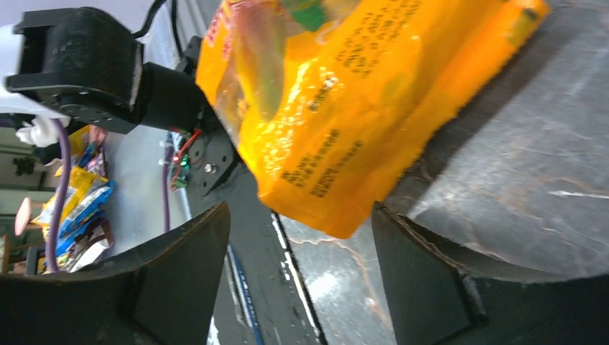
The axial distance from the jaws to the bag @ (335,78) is 26 millimetres.
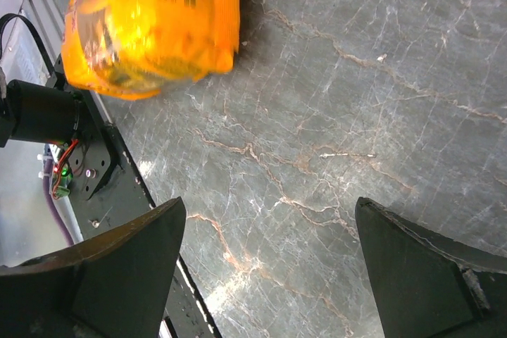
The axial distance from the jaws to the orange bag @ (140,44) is 91 millimetres.
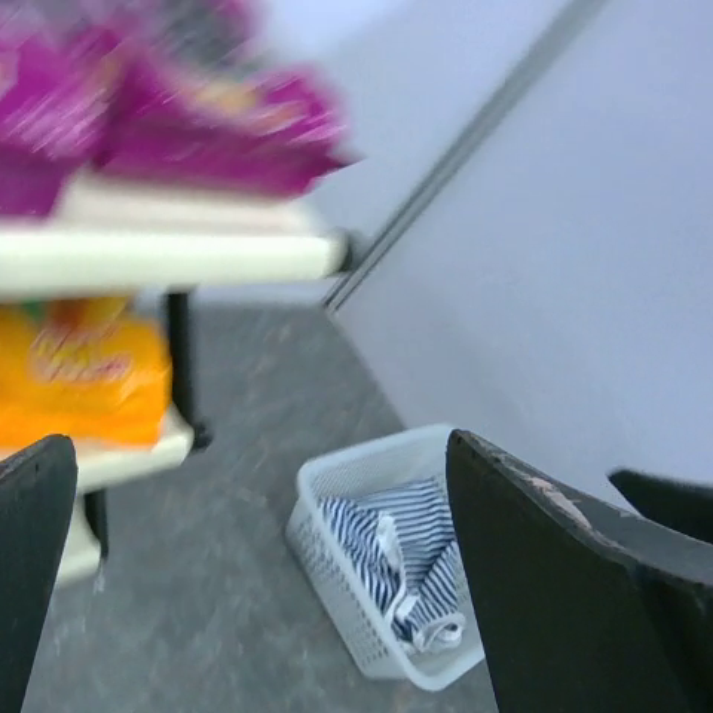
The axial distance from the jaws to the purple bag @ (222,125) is 190 millimetres.
